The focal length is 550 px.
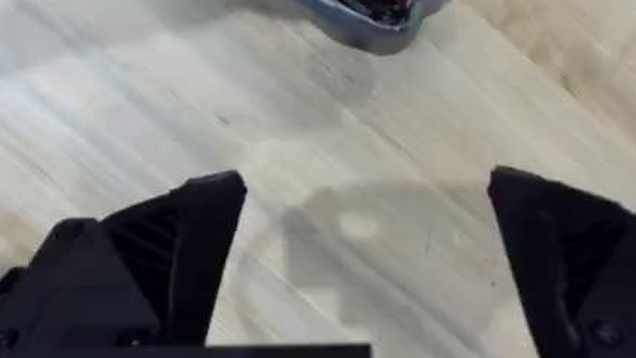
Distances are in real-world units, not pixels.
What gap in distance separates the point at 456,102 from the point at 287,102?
0.472 ft

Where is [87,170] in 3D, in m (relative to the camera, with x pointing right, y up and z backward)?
(-0.190, 0.007, -0.471)

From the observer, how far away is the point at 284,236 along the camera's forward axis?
46.7cm

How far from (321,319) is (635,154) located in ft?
1.001

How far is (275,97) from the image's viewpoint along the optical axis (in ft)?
1.519

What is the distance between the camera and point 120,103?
18.44 inches

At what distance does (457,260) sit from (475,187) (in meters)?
0.064

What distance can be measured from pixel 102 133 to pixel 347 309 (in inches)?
9.93

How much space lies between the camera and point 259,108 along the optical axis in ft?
1.522

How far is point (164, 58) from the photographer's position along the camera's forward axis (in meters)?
0.466

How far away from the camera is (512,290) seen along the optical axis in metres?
0.460

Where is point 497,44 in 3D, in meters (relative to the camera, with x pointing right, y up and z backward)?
(0.155, 0.116, -0.454)

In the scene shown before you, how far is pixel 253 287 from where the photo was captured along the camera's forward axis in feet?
1.540

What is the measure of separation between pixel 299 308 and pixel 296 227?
0.222 feet

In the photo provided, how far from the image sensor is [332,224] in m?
0.465

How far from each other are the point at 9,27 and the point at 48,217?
16.1cm

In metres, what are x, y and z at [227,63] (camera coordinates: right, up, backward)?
(-0.076, 0.098, -0.464)

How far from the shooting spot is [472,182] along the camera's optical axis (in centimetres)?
45.9
